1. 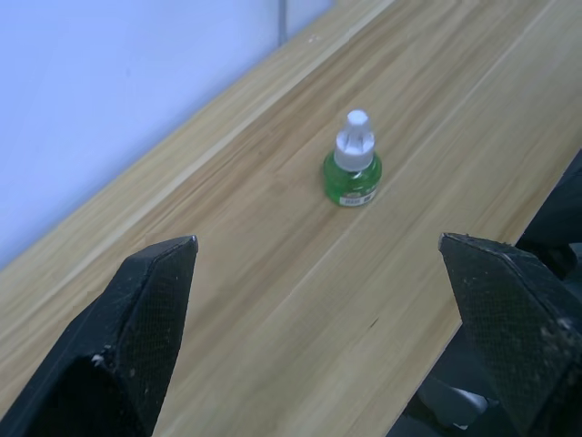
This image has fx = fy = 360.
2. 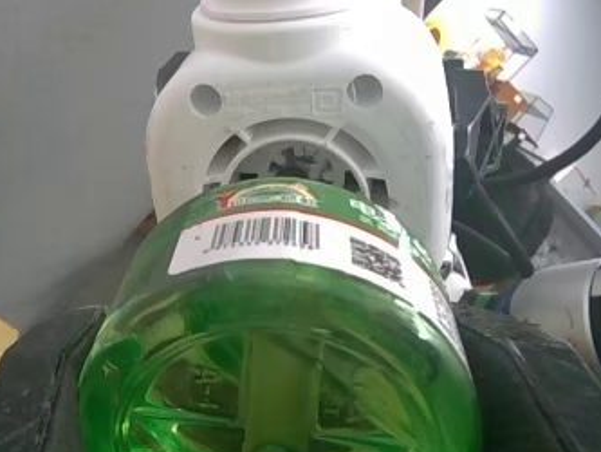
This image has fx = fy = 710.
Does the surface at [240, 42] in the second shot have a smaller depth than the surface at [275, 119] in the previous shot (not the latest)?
yes

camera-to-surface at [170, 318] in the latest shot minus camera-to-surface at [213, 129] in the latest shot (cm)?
-5.0 centimetres

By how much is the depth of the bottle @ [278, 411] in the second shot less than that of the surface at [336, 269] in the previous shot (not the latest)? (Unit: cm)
18.4 centimetres

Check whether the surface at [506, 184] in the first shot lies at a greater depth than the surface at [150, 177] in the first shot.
no

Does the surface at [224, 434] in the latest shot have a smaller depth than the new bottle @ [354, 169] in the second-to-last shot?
yes

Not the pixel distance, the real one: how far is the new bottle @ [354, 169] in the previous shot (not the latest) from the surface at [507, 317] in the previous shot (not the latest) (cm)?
18.2 centimetres

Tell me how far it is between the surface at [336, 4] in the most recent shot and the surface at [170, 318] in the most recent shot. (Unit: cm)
7.4 centimetres

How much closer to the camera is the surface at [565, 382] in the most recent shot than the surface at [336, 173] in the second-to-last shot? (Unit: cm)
18.1 centimetres

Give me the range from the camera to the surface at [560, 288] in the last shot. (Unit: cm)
35.5 centimetres

